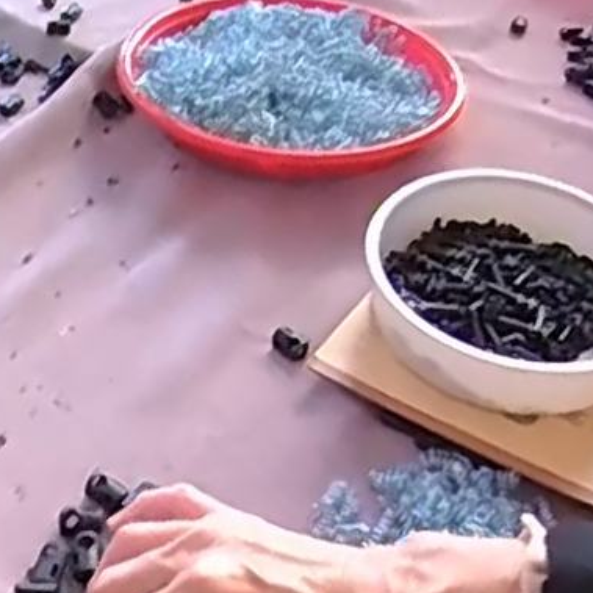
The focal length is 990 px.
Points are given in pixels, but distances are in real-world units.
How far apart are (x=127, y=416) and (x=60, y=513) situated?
0.077m

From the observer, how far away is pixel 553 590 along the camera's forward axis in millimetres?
346

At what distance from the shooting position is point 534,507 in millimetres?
499

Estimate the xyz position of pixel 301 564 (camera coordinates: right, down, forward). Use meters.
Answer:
(0.001, 0.096, 0.373)

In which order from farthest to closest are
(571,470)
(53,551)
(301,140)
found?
(301,140) > (571,470) > (53,551)

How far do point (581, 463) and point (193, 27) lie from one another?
45.4 cm

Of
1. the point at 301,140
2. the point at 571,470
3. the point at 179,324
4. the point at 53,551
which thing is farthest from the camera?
the point at 301,140

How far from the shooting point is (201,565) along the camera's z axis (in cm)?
35.6

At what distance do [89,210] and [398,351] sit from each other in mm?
230

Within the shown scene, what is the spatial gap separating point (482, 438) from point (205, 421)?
0.143m

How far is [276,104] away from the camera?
684 mm

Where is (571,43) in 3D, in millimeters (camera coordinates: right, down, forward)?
(247, -228, 886)

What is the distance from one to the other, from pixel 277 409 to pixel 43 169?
26.0 centimetres

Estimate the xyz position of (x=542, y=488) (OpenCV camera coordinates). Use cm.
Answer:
(11.9, 9.2, 50.4)

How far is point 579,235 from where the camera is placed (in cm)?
61.5

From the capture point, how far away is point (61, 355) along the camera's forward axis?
550 millimetres

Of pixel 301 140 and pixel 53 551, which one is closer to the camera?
pixel 53 551

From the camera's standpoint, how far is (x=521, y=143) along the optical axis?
75.3 cm

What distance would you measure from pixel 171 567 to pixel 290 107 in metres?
0.391

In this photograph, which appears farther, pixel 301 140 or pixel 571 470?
pixel 301 140

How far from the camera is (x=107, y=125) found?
0.714 metres

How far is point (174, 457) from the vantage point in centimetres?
50.7

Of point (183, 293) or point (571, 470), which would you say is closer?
point (571, 470)
